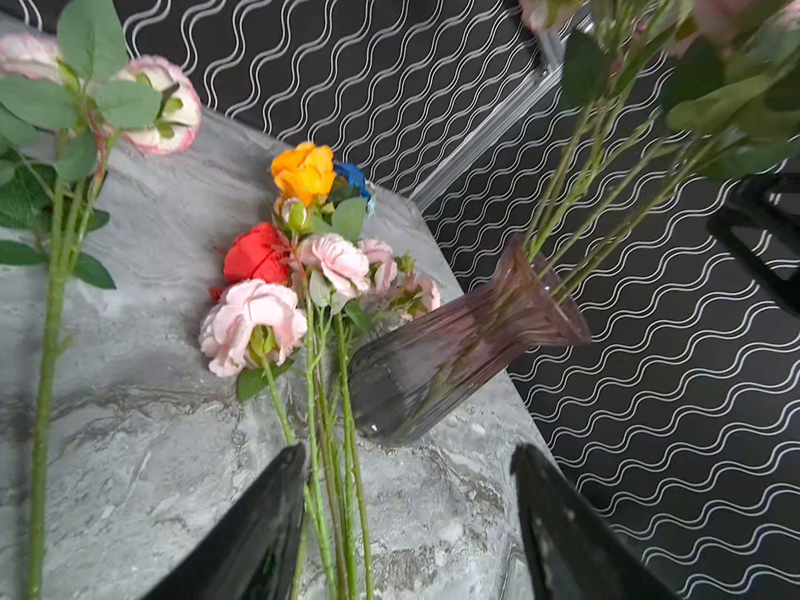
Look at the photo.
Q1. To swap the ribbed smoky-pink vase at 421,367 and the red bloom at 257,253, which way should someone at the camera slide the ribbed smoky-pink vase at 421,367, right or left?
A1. Left

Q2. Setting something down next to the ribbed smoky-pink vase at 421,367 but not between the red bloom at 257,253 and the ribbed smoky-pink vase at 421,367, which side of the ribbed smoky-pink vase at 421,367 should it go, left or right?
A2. Right

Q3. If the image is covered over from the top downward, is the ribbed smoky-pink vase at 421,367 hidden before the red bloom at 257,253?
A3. No

